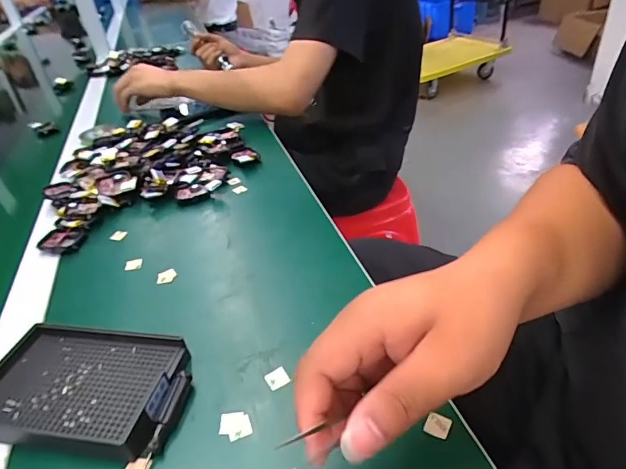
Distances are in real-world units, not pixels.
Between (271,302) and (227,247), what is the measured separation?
0.345 feet

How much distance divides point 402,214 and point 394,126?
0.846 feet

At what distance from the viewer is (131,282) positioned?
1.489 ft

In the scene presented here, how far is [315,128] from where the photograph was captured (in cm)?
90.0

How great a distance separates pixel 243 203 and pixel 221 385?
0.898ft

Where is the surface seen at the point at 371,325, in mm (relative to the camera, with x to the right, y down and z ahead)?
(29, 45, 212)

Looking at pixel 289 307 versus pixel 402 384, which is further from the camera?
pixel 289 307

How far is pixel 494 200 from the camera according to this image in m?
1.913

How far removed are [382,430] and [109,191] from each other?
492 mm

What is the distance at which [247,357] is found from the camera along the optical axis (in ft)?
1.166

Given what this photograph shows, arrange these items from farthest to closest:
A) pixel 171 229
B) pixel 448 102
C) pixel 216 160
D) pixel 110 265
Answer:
pixel 448 102 → pixel 216 160 → pixel 171 229 → pixel 110 265

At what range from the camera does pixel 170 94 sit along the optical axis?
0.816 meters

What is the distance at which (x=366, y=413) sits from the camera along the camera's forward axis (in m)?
0.201

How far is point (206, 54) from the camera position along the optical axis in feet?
3.502

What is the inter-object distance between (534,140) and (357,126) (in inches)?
66.18

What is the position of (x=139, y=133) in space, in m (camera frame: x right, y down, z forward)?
(-0.282, -0.165, 0.719)

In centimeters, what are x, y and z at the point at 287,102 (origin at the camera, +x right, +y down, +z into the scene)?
(-4.8, -24.9, 81.7)

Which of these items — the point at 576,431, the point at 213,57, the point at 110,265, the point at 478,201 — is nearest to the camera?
the point at 576,431

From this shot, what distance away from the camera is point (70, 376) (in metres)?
0.340

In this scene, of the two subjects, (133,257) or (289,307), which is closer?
(289,307)

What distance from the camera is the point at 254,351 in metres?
0.359

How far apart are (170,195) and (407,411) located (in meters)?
0.459

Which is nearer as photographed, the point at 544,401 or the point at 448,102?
the point at 544,401
